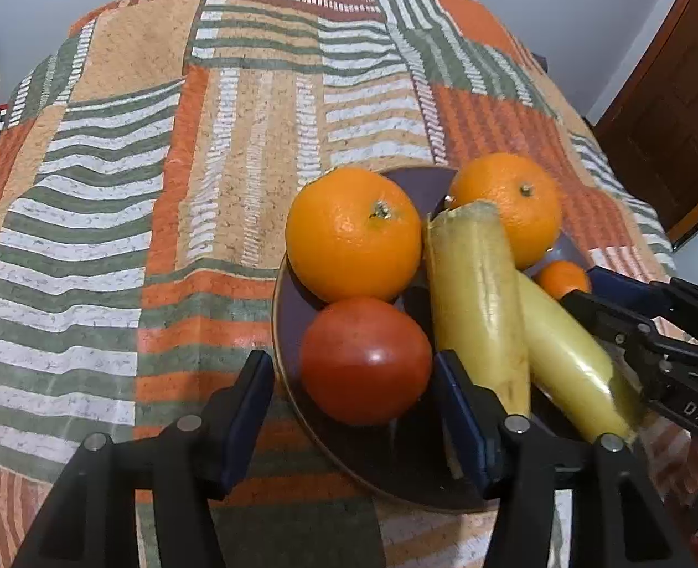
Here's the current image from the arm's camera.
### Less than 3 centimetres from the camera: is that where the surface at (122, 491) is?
No.

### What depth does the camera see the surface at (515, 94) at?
28.6 centimetres.

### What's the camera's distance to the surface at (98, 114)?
19.6 centimetres.

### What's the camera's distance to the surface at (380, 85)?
24.7 centimetres.

